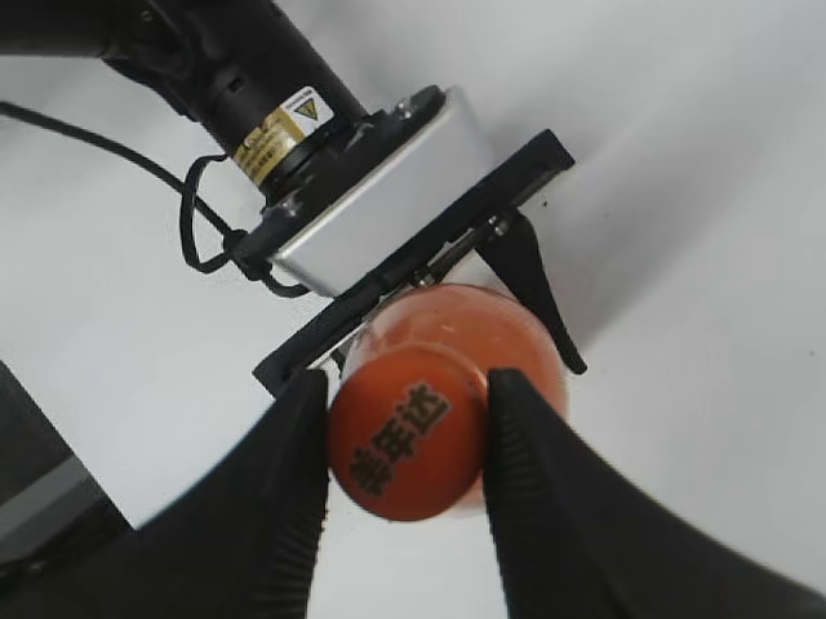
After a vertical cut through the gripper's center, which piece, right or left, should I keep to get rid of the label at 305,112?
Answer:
right
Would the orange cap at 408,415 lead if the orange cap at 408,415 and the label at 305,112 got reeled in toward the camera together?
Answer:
yes
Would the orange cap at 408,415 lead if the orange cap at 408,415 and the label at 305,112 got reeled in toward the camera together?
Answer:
yes
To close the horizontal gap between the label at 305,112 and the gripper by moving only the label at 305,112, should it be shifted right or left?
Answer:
right
